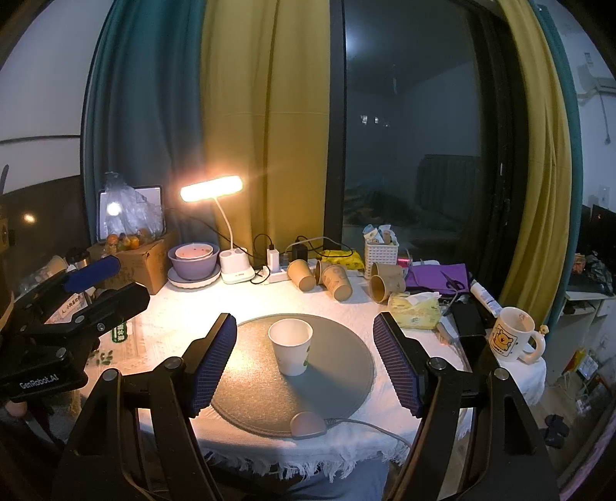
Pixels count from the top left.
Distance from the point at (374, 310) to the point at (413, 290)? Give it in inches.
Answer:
about 5.4in
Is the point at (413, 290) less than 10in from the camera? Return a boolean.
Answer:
false
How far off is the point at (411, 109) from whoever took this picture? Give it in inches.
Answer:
about 29.2in
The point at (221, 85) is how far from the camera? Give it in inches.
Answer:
about 19.9in
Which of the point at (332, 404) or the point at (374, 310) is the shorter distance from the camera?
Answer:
the point at (332, 404)
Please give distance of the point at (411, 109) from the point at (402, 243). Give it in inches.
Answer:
about 22.2in
